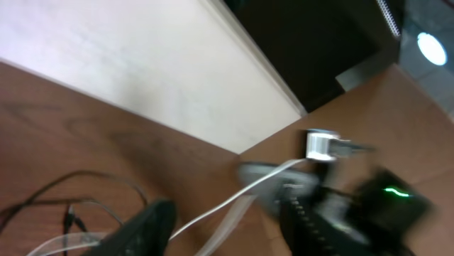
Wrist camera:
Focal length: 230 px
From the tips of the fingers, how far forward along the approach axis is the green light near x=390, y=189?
0.138 m.
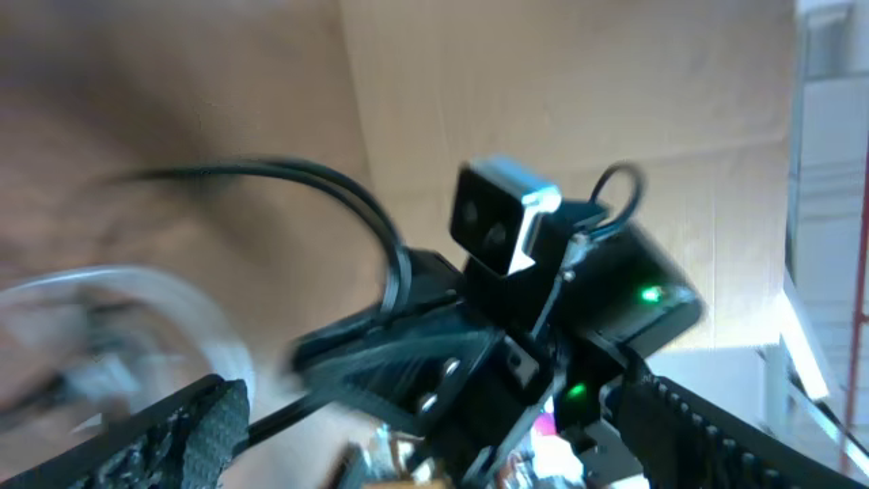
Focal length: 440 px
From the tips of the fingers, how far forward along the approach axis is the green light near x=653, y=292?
0.126 m.
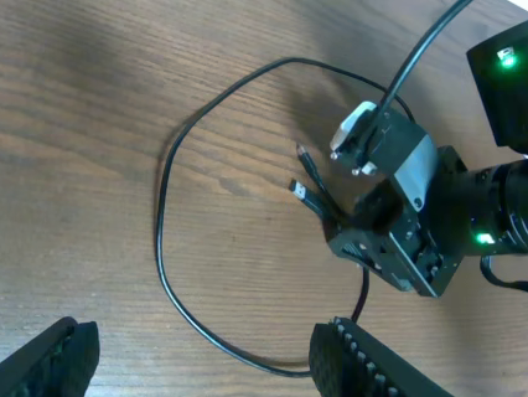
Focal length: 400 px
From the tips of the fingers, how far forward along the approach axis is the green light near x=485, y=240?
0.142 m.
